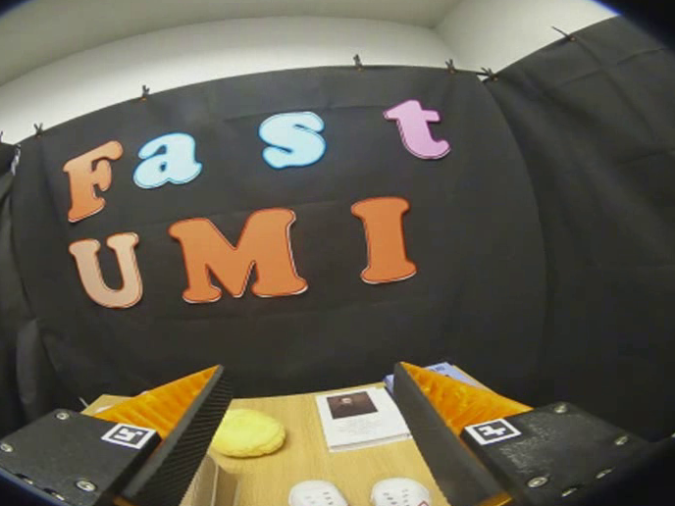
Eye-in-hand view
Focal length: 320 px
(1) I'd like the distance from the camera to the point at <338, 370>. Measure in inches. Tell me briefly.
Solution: I'd estimate 34.9 inches.
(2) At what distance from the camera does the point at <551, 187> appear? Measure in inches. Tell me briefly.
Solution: Maybe 36.2 inches.
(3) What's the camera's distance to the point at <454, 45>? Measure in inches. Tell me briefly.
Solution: The depth is 47.8 inches.
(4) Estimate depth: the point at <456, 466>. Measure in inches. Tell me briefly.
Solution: Estimated at 2.8 inches.
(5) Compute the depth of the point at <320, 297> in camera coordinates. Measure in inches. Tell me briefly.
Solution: Estimated at 34.6 inches.
